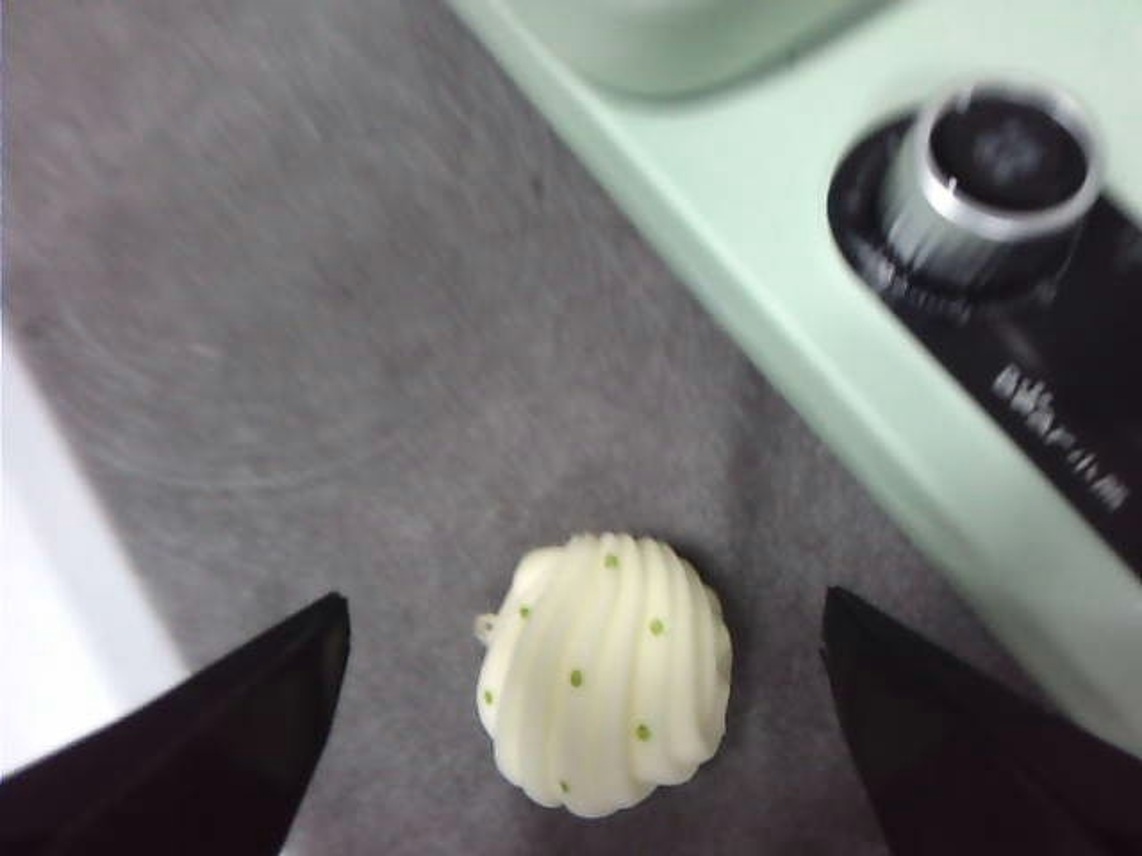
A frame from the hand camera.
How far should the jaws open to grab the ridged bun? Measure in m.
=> 0.05m or so.
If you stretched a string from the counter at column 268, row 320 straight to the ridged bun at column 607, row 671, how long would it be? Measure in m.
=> Somewhere around 0.13m.
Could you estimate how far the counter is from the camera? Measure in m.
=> The depth is 0.22m.
